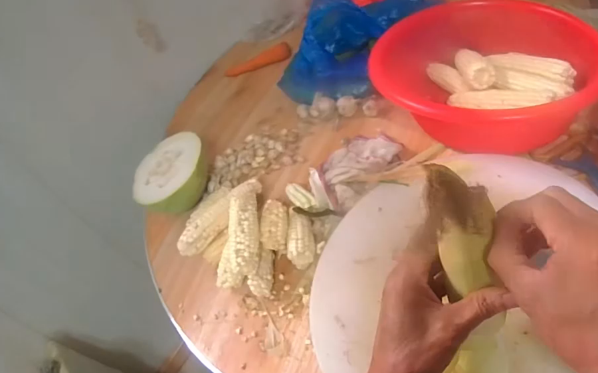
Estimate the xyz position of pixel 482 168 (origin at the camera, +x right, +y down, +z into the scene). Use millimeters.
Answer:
(258, -32, 543)

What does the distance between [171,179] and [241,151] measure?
0.168 m

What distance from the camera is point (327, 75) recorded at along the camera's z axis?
0.795m

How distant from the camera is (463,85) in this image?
63.1cm

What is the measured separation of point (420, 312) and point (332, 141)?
0.490 m

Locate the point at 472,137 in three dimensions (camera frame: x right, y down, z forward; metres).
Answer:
(0.252, -0.080, 0.573)

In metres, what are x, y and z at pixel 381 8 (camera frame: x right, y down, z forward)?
(0.160, -0.417, 0.871)

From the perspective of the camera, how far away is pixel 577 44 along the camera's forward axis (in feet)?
1.808

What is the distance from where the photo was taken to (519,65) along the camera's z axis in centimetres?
57.9

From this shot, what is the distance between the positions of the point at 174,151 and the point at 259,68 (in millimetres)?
413

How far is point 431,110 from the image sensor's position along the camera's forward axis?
583 millimetres

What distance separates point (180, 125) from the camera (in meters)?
1.006

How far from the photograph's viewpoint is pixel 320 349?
0.473 metres

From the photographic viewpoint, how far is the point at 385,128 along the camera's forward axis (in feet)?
2.324

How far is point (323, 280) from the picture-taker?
0.524 metres
